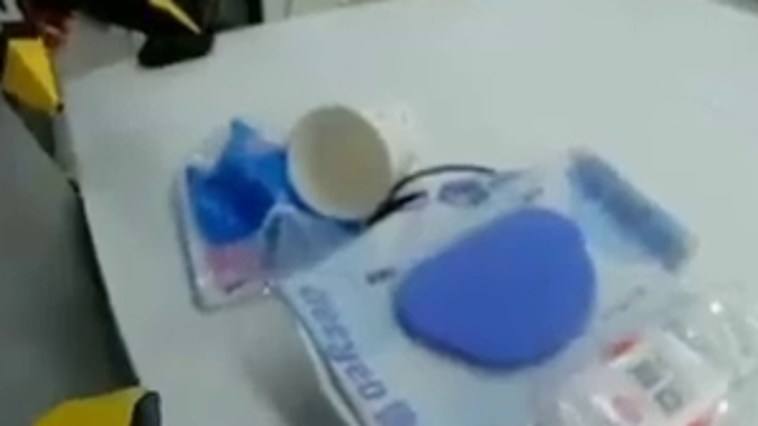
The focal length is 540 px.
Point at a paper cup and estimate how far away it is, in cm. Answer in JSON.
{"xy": [351, 155], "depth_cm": 31.6}
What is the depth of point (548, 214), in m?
0.296
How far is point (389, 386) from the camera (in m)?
0.206
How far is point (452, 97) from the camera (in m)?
0.515
